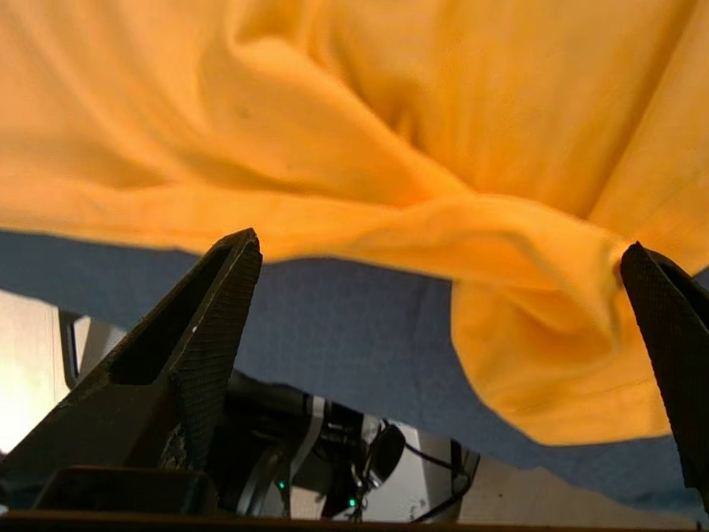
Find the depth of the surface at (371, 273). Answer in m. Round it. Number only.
0.17

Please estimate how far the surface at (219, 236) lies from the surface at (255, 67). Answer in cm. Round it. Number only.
6

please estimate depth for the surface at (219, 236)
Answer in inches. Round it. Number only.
6

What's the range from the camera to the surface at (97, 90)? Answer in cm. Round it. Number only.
16

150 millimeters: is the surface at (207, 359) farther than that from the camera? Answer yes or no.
no

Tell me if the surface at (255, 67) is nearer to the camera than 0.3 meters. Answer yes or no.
yes

